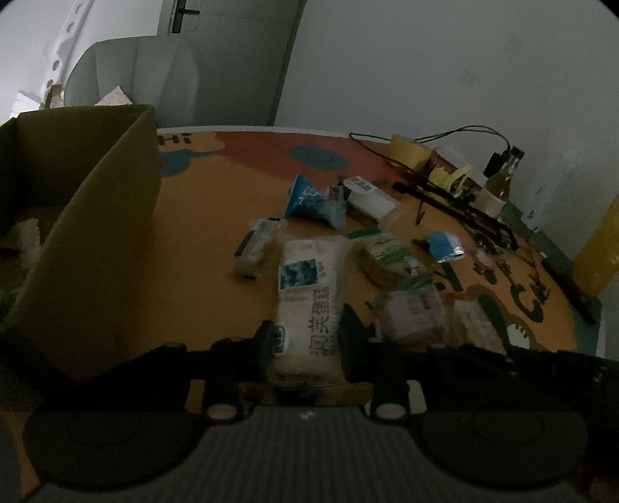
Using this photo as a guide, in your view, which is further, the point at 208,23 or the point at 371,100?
the point at 208,23

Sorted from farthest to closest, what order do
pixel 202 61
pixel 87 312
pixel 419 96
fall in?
1. pixel 202 61
2. pixel 419 96
3. pixel 87 312

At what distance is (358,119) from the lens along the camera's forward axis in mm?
1145

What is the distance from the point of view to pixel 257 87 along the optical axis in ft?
5.369

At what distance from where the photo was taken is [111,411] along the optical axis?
5.0 cm

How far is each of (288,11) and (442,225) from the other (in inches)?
71.05

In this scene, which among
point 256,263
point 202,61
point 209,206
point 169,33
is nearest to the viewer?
point 256,263

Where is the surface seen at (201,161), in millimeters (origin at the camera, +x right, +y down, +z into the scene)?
(-129, -121, 327)

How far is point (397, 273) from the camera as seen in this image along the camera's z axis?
0.724 ft

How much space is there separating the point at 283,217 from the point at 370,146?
33.9 centimetres

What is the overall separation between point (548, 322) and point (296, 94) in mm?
1720

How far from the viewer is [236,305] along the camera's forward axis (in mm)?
190

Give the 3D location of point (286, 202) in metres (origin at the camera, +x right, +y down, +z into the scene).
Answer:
(-0.020, -0.059, 0.299)

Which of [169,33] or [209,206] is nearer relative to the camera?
[209,206]

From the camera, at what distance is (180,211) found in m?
0.247

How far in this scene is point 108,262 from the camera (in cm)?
11.3

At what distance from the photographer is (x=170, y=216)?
0.239 m

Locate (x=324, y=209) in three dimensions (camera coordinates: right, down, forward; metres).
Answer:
(0.017, -0.047, 0.268)

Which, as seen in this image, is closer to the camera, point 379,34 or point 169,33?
point 379,34

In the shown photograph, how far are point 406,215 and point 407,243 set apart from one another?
0.206 ft

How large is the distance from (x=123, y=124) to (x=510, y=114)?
865mm

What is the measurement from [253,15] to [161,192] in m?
1.726

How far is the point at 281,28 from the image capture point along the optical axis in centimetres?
138.9
